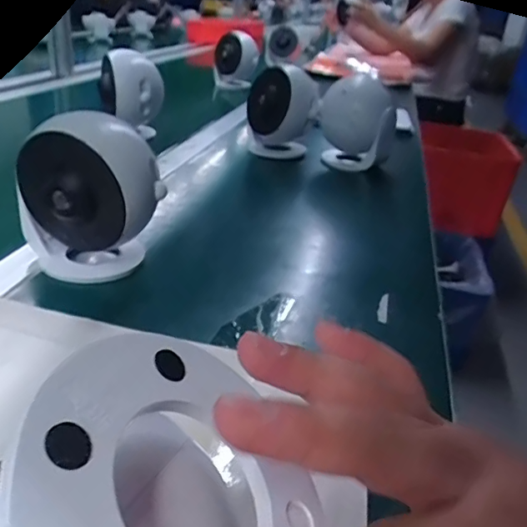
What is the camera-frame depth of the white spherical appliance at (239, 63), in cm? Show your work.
Opposite edges: (235, 30), (235, 89)
Actual size parallel to the image plane ≈ 14.7 cm
Size in pixels = 89 - 30 = 59 px
Focal length ≈ 510 px
Depth = focal length · actual size / size in pixels = 510 · 14.7 / 59 = 127.1 cm
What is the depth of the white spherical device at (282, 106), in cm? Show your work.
Opposite edges: (284, 64), (284, 160)
Actual size parallel to the image plane ≈ 14.7 cm
Size in pixels = 160 - 64 = 96 px
Depth = focal length · actual size / size in pixels = 510 · 14.7 / 96 = 78.1 cm
